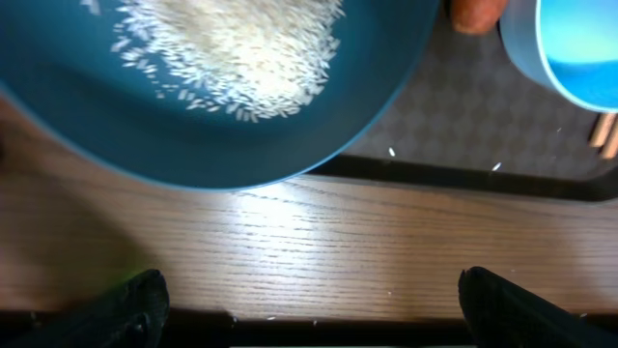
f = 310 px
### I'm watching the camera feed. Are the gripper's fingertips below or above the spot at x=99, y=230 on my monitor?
below

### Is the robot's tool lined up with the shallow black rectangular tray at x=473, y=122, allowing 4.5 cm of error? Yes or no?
no

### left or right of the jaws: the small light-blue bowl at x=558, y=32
right

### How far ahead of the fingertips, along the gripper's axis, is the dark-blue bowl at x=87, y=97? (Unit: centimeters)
9

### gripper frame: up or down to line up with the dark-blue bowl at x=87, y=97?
up

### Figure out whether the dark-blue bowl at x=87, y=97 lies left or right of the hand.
left

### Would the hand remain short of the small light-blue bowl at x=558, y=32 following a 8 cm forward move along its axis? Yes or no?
yes

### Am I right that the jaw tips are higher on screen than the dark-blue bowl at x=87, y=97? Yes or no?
no

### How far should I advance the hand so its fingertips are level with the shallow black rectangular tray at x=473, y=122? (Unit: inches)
5

